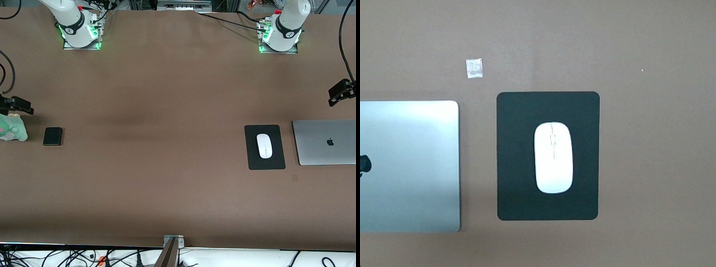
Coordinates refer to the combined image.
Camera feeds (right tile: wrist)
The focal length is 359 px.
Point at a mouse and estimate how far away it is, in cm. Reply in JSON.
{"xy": [554, 157], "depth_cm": 57.0}
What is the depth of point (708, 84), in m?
0.559
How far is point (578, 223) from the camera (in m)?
0.579
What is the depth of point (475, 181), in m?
0.576
